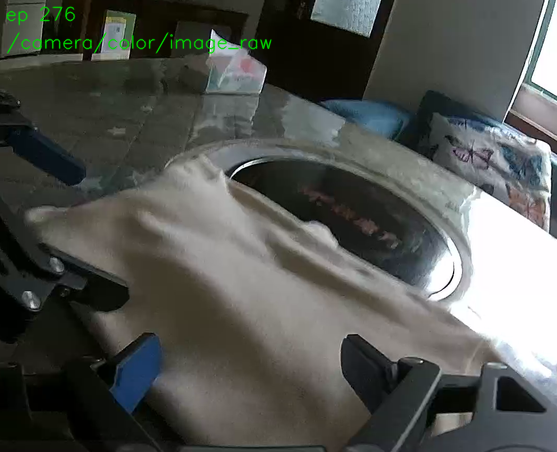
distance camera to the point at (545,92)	2.0m.
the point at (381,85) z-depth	2.0m.
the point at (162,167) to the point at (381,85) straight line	2.0m.
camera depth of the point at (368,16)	2.2m.
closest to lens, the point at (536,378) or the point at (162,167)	The point at (536,378).
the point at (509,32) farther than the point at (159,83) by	1.0m.
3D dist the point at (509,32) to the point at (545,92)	0.8m.
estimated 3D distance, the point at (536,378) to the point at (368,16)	2.5m.
